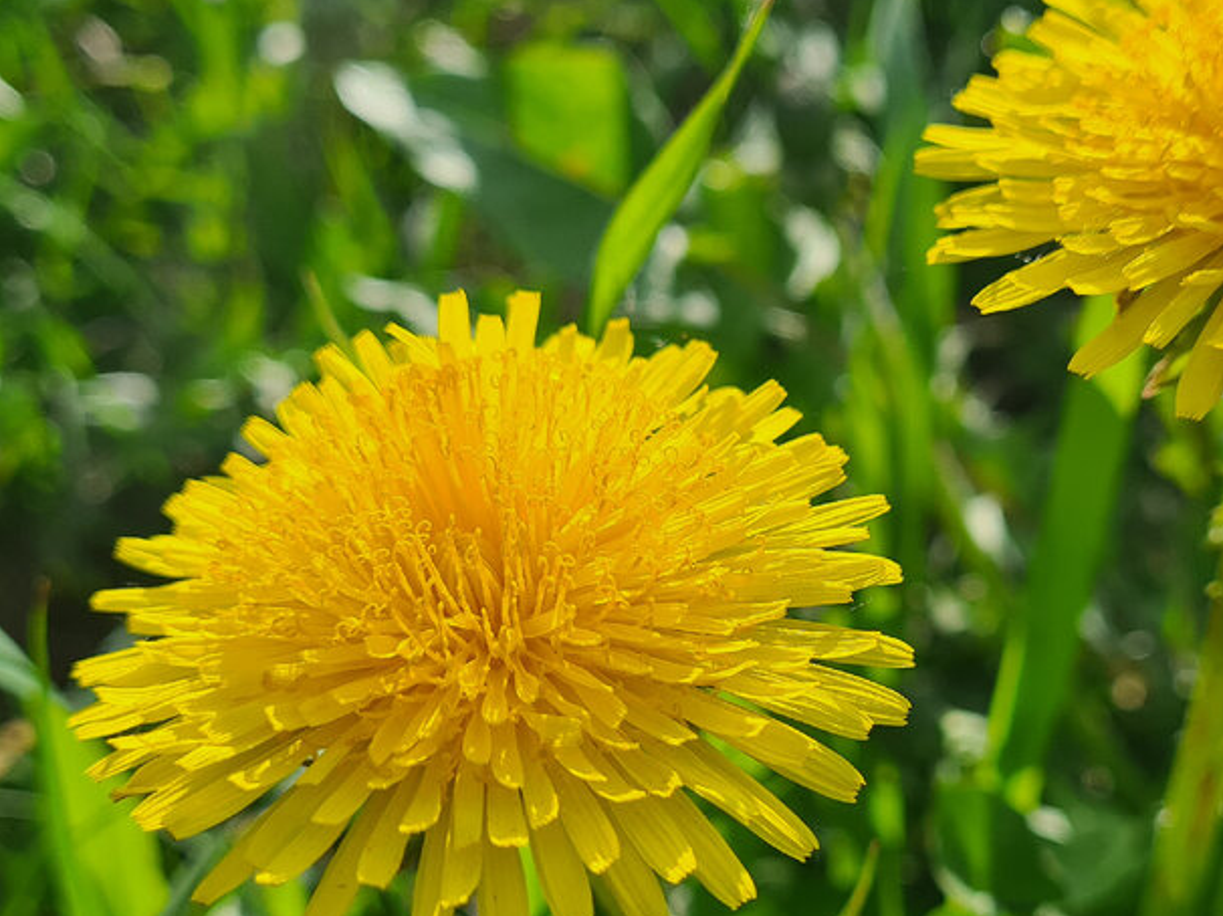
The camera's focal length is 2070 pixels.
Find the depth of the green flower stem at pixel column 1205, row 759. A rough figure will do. Approximately 11cm.
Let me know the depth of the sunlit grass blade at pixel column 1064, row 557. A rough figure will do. Approximately 12cm.
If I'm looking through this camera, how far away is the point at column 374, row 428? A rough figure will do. Approximately 9cm.
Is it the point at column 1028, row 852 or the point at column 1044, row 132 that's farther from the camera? The point at column 1028, row 852.
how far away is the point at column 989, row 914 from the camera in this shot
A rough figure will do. Approximately 12cm.
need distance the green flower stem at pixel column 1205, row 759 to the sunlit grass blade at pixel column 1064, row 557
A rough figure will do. Approximately 2cm.
